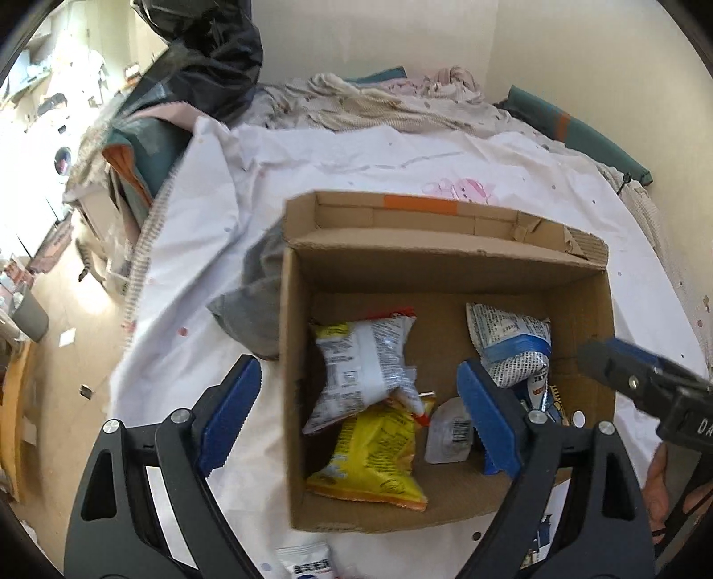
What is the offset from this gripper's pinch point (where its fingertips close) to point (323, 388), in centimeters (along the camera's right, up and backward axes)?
(-2.5, -3.9, -5.7)

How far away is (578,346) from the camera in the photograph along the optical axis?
8.37 inches

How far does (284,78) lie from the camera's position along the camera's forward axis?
1115mm

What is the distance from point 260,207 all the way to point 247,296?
194 mm

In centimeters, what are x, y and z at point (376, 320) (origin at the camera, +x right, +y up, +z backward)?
(1.5, -2.7, -21.6)

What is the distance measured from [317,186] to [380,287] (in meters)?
0.281

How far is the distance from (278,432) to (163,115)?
0.489m

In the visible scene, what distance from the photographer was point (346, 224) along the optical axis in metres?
0.329

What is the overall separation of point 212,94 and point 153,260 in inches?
16.39

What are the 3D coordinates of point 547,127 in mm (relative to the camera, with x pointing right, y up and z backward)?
(897, 753, -912)

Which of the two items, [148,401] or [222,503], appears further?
[148,401]

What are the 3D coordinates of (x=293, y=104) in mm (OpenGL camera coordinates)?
(-248, 698, -869)

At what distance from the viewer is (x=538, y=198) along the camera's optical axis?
0.502 meters

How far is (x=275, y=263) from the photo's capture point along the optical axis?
310mm

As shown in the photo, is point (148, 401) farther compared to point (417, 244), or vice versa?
point (148, 401)

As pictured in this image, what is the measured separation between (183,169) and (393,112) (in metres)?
0.620

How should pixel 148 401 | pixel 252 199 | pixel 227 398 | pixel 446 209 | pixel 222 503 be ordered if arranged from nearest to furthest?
pixel 227 398
pixel 222 503
pixel 148 401
pixel 446 209
pixel 252 199

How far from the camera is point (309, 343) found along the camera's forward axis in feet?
0.707

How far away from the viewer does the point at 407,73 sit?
122.9 centimetres

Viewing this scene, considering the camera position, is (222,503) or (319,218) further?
(319,218)

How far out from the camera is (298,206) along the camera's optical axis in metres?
0.191

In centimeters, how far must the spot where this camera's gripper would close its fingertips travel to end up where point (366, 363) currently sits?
5.1

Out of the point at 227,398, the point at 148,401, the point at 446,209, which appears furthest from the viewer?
the point at 446,209

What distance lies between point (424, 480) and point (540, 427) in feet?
0.578

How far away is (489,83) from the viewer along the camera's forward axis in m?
1.238

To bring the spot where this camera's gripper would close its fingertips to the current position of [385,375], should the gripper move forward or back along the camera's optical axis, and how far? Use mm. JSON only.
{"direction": "forward", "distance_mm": 40}

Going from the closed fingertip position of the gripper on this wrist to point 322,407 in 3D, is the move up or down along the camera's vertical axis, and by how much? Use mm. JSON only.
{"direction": "down", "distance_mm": 46}
